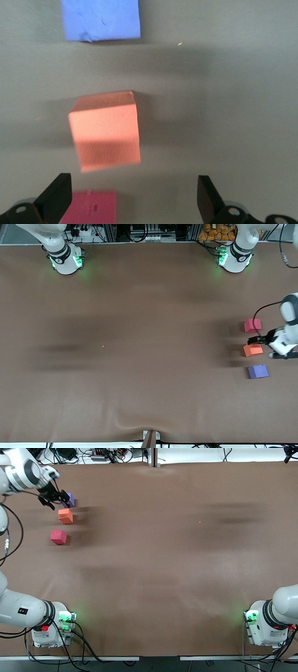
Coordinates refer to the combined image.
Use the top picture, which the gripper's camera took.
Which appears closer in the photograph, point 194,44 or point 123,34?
point 123,34

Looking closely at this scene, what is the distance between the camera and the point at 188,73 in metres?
0.254

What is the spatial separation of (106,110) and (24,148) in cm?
13.7

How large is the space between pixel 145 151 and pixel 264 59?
0.619ft

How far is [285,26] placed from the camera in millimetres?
253

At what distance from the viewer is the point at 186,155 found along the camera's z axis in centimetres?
28.9

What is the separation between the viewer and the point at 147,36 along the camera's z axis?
0.234m

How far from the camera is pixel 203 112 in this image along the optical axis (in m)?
0.273

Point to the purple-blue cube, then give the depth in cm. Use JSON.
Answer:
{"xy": [102, 5], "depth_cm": 17.0}

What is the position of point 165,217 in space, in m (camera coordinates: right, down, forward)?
(0.025, 0.154, 0.317)

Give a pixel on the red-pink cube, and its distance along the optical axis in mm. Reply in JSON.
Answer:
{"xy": [87, 213], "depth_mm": 253}

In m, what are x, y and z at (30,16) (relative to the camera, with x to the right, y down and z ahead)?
(-0.120, -0.096, 0.211)

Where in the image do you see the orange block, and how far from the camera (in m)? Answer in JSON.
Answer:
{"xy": [105, 131], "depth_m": 0.192}

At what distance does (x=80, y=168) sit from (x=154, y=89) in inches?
5.38

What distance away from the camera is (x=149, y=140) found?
274mm

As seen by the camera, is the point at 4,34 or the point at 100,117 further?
the point at 4,34

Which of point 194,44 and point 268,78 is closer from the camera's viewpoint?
point 194,44

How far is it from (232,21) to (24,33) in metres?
0.228

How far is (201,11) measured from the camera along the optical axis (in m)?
0.234

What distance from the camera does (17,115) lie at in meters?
0.240
